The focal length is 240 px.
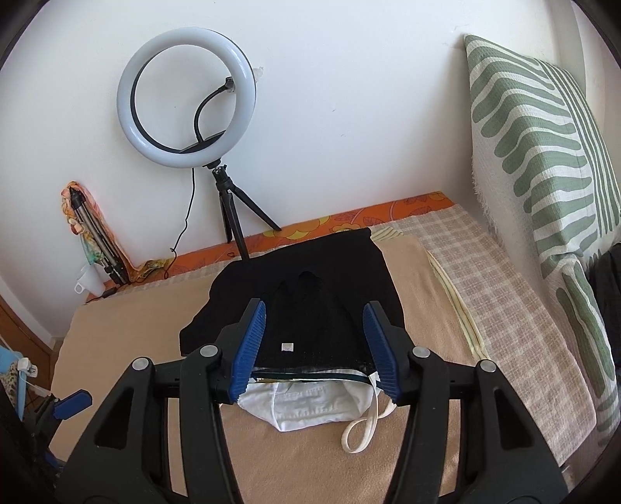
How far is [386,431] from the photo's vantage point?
7.95 inches

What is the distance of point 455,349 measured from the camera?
0.255 meters

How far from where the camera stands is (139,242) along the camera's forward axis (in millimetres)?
522

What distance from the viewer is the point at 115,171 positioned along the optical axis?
15.35 inches

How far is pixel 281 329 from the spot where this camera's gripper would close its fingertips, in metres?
0.151

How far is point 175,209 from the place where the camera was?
19.13 inches

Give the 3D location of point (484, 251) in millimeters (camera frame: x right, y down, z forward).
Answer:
(326, 14, 361)

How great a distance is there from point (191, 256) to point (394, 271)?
0.472 m

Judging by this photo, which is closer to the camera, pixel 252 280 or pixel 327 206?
pixel 252 280

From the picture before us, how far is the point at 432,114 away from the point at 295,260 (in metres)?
0.426

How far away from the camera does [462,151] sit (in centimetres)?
47.5

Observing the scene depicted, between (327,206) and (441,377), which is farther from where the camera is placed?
(327,206)

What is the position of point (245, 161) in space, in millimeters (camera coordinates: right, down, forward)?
(-129, -165, 446)

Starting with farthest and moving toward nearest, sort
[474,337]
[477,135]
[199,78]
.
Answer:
[477,135] → [199,78] → [474,337]

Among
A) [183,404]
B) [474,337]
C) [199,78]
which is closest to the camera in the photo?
[183,404]

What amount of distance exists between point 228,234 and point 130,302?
0.316 m

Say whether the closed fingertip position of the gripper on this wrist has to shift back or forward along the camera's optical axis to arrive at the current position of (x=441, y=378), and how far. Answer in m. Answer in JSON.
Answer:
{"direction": "back", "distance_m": 0.067}

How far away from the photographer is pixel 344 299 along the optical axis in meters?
0.266

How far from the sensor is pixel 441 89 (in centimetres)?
37.8

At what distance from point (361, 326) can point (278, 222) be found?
14.18 inches

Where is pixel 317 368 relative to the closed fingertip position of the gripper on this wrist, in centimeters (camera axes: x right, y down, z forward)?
(0.6, 10.0, 10.6)

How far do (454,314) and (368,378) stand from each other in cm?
16.4

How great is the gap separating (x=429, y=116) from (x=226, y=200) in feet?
1.502

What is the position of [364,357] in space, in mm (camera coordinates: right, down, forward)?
(57, 119, 226)

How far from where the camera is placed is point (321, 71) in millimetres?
353

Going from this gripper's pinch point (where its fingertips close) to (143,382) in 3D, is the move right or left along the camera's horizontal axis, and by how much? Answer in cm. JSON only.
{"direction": "left", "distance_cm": 5.5}

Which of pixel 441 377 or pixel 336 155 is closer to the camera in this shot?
pixel 441 377
